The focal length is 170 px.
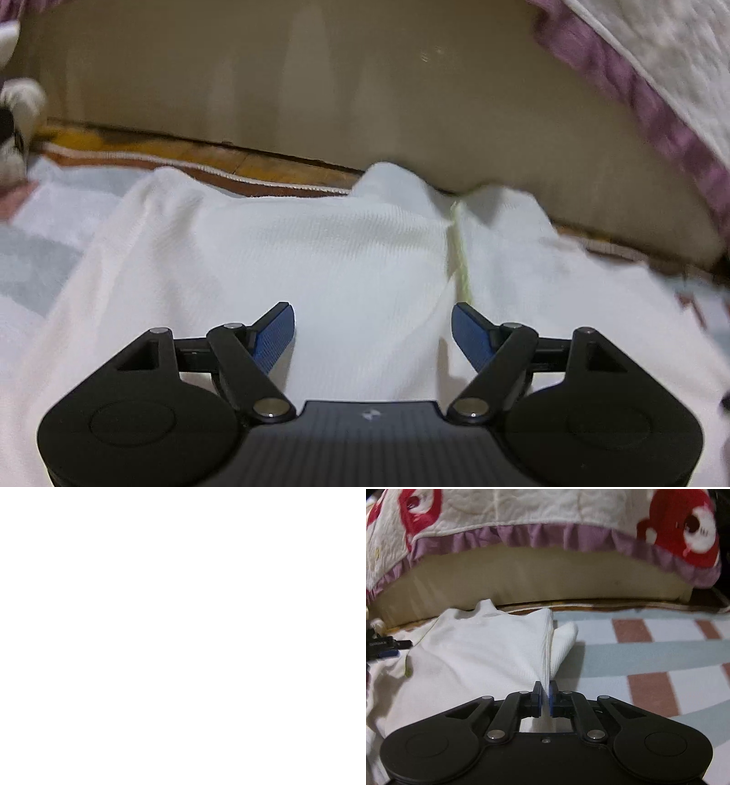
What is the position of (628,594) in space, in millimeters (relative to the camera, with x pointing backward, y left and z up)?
(-347, -189, 119)

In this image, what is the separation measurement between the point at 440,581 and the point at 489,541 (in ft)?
0.57

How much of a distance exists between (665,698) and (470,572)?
43.9 centimetres

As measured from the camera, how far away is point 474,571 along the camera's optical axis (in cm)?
33.7

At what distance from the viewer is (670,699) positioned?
0.18 meters

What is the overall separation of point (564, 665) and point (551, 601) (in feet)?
0.59

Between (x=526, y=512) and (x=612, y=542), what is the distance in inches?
6.14

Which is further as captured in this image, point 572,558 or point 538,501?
point 572,558

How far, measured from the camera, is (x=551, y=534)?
0.25 m

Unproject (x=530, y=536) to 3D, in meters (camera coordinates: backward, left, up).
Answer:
(-0.263, 0.027, 0.198)

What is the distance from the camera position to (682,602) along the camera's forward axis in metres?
0.33

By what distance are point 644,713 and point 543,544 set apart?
0.30 m

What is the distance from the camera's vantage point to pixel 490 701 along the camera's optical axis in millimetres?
84

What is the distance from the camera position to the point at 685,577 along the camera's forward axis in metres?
0.25

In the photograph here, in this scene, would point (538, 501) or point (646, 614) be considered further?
point (646, 614)

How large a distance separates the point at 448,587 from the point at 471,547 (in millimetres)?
132

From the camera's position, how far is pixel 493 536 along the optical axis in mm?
274

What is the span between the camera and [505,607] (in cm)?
37.9

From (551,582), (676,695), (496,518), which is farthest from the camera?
(551,582)

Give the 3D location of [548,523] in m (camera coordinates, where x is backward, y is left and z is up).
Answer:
(-0.234, -0.004, 0.206)

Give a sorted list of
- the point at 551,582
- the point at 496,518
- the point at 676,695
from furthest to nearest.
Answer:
the point at 551,582
the point at 496,518
the point at 676,695

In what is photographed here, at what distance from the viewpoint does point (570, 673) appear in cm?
23.1

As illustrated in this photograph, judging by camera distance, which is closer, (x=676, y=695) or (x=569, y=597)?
(x=676, y=695)
